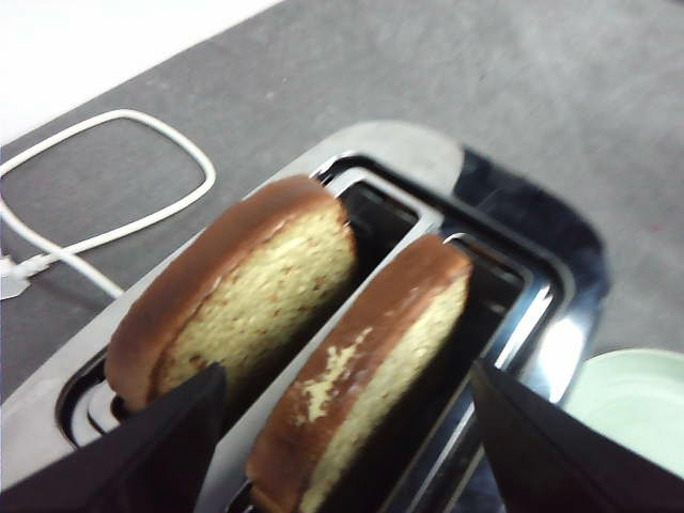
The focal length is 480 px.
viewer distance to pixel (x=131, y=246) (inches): 16.7
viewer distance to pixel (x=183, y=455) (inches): 3.9
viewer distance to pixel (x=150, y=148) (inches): 19.4
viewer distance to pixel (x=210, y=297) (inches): 5.8
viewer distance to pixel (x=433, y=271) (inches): 6.0
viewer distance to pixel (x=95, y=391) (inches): 6.5
